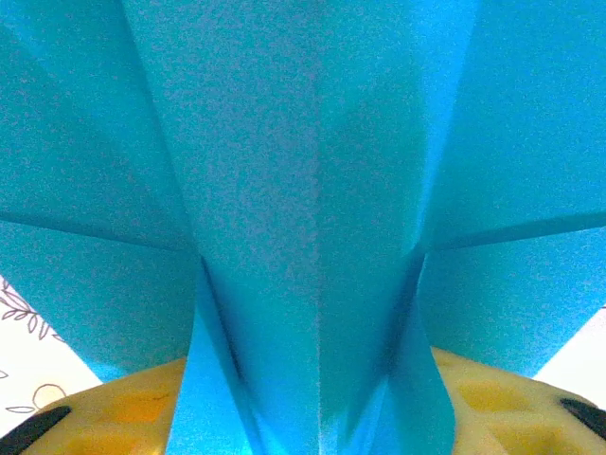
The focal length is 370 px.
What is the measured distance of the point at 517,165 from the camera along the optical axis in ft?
0.247

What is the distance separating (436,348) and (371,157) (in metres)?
0.049

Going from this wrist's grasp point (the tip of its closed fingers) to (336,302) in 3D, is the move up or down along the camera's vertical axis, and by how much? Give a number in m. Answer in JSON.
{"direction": "up", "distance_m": 0.019}

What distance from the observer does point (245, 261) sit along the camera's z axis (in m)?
0.075

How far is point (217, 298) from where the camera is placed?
84mm

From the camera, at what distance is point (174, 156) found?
72mm

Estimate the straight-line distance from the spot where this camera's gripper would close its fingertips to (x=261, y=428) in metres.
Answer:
0.024

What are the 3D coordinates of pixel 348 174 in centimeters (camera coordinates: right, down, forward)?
(0.8, -0.9, 6.5)

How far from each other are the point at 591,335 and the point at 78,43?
0.132 m

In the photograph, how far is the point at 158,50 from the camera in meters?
0.063

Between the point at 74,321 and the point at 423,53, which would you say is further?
the point at 74,321

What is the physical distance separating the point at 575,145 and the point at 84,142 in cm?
9.8

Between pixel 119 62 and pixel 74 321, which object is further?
pixel 74 321

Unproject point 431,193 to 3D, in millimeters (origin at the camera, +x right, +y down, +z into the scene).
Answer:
(26, -7, 77)

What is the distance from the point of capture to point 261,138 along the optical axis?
2.47 inches

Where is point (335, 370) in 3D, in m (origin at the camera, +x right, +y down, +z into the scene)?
(0.007, 0.032, 0.083)

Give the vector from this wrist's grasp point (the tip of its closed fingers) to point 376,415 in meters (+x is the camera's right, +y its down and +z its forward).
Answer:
(0.017, 0.015, 0.003)

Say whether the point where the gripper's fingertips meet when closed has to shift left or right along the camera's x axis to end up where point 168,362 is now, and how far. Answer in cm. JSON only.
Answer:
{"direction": "left", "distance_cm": 3.5}

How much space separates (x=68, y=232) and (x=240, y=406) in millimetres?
58

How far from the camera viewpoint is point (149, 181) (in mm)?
76

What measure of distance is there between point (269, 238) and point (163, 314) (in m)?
0.034

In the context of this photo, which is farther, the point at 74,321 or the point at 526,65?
the point at 74,321

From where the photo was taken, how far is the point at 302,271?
7.2 cm

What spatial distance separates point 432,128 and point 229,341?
0.066 meters

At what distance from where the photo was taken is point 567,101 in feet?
0.227
